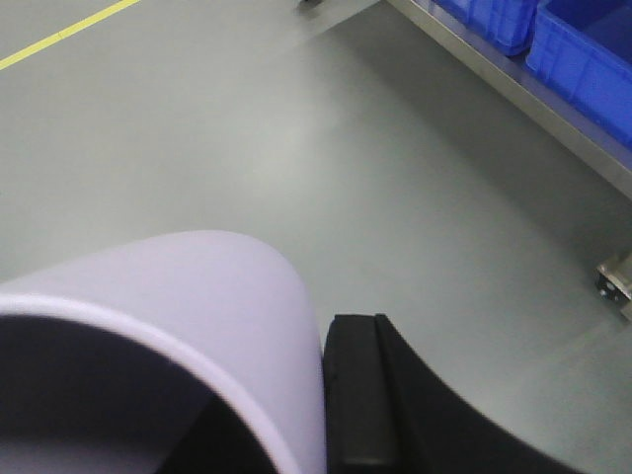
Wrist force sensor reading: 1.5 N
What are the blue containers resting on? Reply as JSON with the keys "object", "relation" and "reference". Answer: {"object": "blue containers", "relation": "on", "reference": "grey rack or cart"}
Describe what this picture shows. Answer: A pale lilac, rounded object with a dark opening is close to the camera beside a black part, above a grey floor with a yellow line and some blue containers on a grey rack or cart.
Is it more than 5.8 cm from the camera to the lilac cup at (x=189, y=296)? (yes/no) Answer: Yes.
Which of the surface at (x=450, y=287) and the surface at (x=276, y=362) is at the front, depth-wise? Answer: The surface at (x=276, y=362).
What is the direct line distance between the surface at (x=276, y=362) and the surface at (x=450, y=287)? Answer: 96.9 cm.
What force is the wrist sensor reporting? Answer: The wrist sensor is reporting 1.5 N.
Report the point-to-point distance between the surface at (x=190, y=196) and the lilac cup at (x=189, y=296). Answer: 142.3 cm.
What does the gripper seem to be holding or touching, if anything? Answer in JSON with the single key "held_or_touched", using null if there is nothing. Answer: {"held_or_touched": "what looks like a pale lilac, rounded object with a dark opening"}
